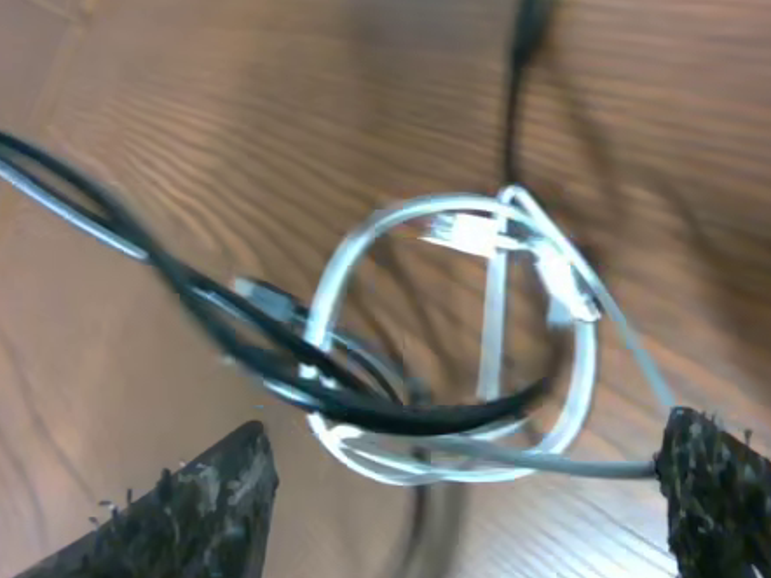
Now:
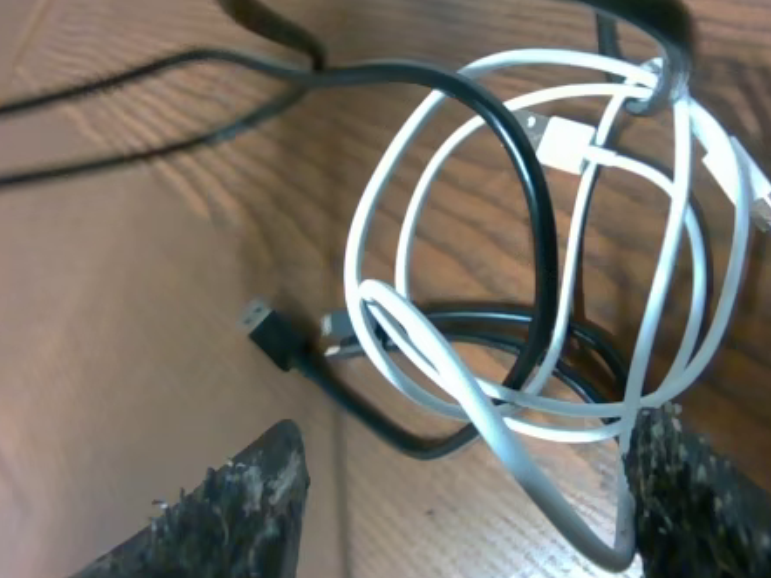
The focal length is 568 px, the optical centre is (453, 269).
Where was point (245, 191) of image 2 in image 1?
[244, 228]
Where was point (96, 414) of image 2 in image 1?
[141, 417]
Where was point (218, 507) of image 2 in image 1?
on the gripper
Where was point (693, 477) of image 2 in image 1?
on the gripper
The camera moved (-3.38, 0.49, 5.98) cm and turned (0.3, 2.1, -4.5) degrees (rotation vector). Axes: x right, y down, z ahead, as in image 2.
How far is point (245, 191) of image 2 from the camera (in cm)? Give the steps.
Match in image 1: (244, 228)
Lens distortion: small
Corrected for the turn = (244, 228) rotated by (-0.3, -2.1, 4.5) degrees = (224, 213)
Disparity in y = 213 - 191 = 22 px
Pixels from centre = 213 - 269 = -56 px
Depth = (focal length * move down - pixels from centre * move ahead) / disparity = (568 * 0.49 - (-56) * 5.98) / 22 = (278.32 - (-334.88)) / 22 = 613.2 / 22 = 27.9 cm
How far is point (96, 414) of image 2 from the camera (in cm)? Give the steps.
Match in image 1: (141, 417)
Lens distortion: small
Corrected for the turn = (141, 417) rotated by (-0.3, -2.1, 4.5) degrees = (102, 397)
Disparity in y = 397 - 414 = -17 px
Pixels from centre = 397 - 269 = 128 px
Depth = (focal length * move down - pixels from centre * move ahead) / disparity = (568 * 0.49 - 128 * 5.98) / (-17) = (278.32 - 765.44) / (-17) = -487.12 / (-17) = 28.7 cm
